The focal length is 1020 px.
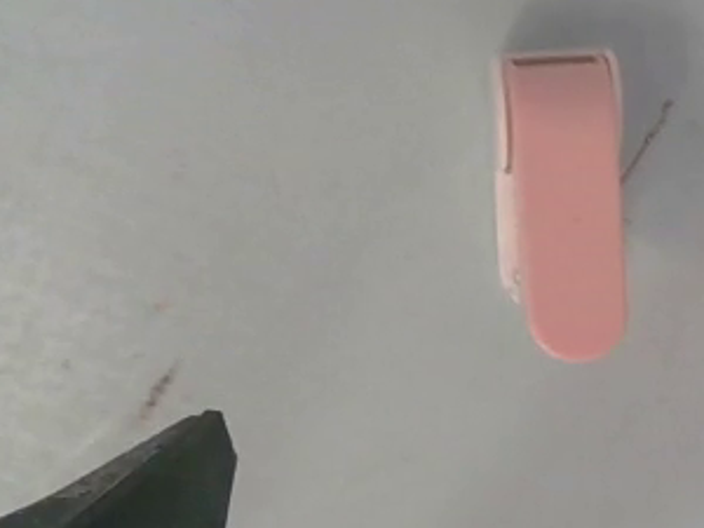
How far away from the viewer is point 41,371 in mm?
273

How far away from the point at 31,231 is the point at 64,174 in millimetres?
17

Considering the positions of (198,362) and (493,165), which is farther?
(198,362)

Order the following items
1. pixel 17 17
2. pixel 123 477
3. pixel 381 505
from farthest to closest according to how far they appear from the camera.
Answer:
1. pixel 381 505
2. pixel 17 17
3. pixel 123 477

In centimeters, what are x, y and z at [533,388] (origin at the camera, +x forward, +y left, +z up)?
(26.7, -4.9, -3.3)

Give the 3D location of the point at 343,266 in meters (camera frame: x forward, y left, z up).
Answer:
(0.257, 0.001, -0.001)

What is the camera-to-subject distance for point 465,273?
10.10 inches

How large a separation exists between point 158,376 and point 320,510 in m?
0.058

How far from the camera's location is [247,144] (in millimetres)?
248

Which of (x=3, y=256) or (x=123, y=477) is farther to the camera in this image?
(x=3, y=256)

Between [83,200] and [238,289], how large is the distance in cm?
4.1

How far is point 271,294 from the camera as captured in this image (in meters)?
0.262

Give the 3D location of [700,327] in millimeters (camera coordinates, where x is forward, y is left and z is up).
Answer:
(258, -92, -17)

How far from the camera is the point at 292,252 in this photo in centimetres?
25.7

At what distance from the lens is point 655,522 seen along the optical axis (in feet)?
0.923

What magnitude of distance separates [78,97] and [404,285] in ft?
0.286

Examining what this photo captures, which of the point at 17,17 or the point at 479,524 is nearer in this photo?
the point at 17,17

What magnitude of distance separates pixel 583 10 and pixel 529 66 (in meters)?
0.025

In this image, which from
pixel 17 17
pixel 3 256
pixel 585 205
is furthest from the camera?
pixel 3 256

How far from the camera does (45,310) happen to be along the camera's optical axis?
0.267 m

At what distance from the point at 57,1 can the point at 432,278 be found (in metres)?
0.105

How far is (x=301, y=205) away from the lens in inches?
9.93

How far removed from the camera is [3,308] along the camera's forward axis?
26.7 cm
